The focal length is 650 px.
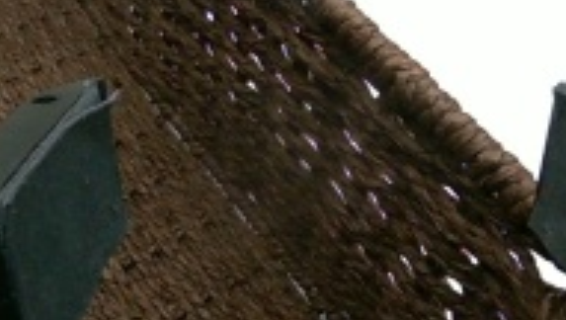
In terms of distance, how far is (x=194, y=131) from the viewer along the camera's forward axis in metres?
0.248

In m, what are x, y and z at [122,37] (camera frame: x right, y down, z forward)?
(-0.066, -0.051, 0.271)

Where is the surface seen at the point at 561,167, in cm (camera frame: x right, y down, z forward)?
(4.4, 0.1, 10.0)

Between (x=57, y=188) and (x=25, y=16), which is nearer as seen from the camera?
(x=57, y=188)

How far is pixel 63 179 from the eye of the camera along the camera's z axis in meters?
0.089

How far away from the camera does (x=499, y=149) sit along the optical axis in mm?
117

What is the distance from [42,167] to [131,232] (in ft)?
0.498

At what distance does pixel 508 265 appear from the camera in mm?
122

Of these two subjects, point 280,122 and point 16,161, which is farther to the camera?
point 280,122

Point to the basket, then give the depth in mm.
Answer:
(318,19), 142 mm

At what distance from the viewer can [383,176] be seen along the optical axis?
0.148m

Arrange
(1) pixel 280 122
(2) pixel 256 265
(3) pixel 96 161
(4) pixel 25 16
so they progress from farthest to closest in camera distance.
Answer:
(4) pixel 25 16 > (2) pixel 256 265 > (1) pixel 280 122 > (3) pixel 96 161

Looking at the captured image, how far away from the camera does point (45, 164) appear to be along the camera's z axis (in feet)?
0.275

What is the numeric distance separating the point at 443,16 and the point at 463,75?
3.8 centimetres

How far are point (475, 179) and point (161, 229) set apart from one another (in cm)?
14.0

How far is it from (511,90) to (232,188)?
0.136 meters

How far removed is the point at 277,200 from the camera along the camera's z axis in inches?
8.29

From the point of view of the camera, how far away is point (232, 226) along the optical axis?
235 millimetres
